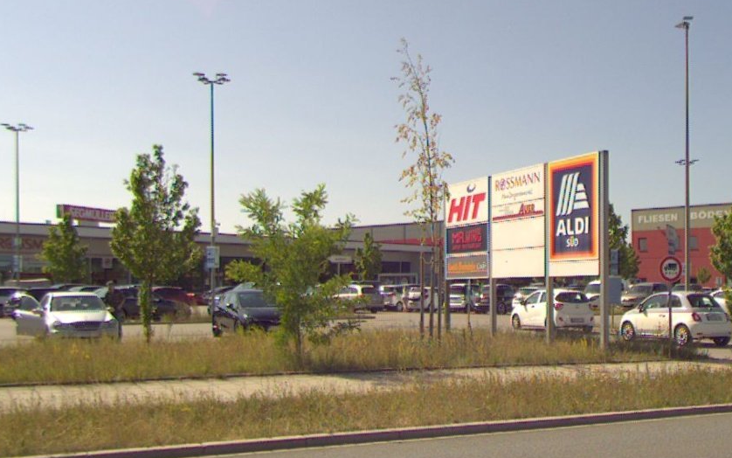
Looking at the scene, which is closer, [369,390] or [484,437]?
[484,437]

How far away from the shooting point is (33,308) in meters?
23.9

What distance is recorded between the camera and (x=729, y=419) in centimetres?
974

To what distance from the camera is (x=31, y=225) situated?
70671mm

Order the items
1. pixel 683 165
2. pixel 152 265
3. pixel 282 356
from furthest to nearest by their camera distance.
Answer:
pixel 683 165 > pixel 152 265 > pixel 282 356

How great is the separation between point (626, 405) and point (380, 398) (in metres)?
3.27

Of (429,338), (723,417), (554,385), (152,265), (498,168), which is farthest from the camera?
(498,168)

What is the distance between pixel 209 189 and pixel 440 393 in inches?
1139

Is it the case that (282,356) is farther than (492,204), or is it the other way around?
(492,204)

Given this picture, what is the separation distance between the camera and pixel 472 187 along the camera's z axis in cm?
2489

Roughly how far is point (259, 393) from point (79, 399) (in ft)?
7.38

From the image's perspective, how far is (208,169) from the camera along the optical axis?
39011mm

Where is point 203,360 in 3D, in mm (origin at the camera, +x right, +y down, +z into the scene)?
(-2728, 2146, 14845)

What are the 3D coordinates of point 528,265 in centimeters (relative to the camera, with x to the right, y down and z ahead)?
(424, 90, 2203)

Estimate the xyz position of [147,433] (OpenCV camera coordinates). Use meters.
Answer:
(-2.21, 2.00, 8.90)

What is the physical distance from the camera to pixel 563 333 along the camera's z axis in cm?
2221

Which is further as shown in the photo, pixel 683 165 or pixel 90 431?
pixel 683 165

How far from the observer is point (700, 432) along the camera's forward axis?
8.81m

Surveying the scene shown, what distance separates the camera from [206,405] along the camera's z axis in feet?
34.8

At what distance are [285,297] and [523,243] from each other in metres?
8.71

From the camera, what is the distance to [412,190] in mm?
18563

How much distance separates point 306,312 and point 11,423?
7.79 m

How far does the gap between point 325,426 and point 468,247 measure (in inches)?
637
